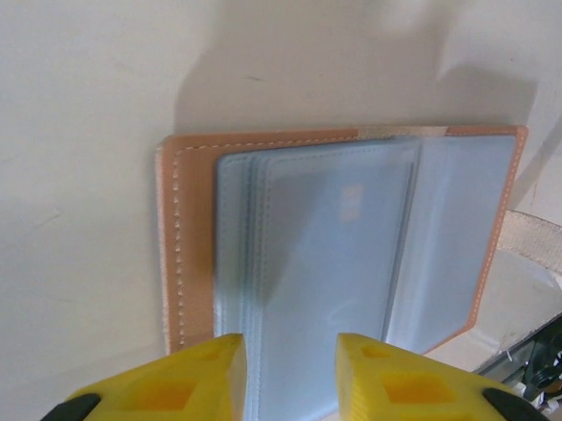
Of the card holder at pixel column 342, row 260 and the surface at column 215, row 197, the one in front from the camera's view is the surface at column 215, row 197.
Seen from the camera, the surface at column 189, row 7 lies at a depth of 7.8 centimeters.
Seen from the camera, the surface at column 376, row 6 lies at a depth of 10.4 centimeters.
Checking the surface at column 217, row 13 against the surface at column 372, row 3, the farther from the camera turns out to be the surface at column 372, row 3.
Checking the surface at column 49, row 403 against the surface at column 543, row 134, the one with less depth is the surface at column 49, row 403.
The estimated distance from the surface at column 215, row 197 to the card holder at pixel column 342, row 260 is 4.5 centimeters.
